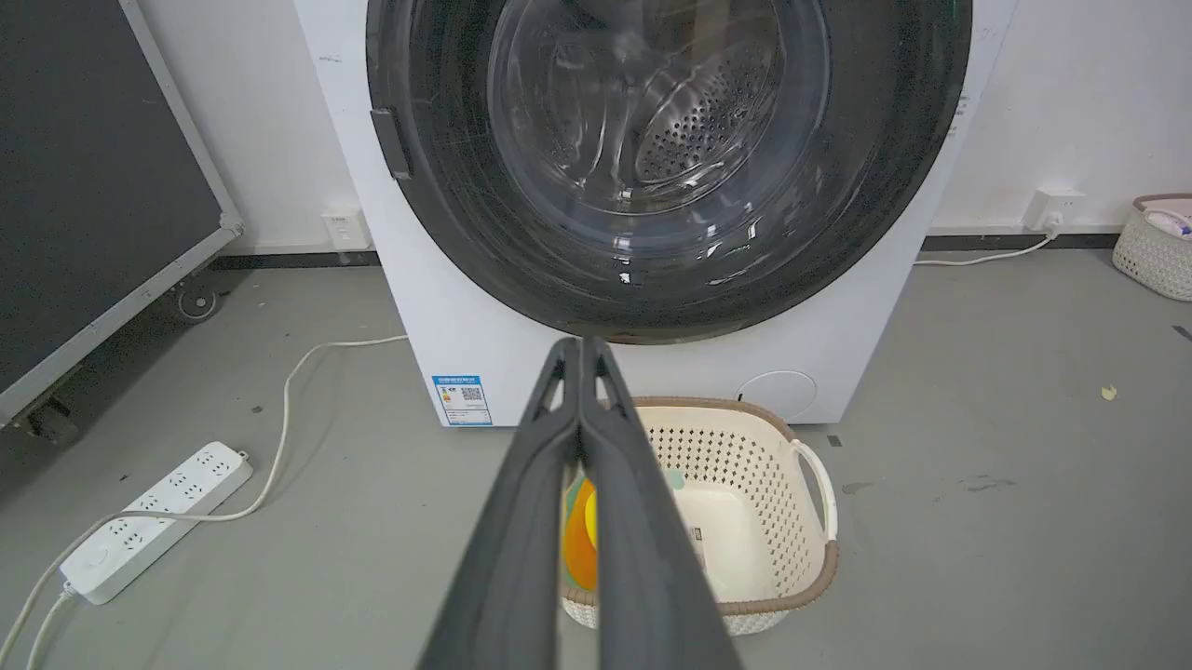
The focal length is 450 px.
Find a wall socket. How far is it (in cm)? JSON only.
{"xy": [1057, 203], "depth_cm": 95.0}
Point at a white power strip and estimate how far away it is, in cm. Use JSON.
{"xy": [130, 542], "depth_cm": 58.7}
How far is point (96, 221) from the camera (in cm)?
75.7
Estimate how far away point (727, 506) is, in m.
0.603
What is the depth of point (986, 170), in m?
0.951
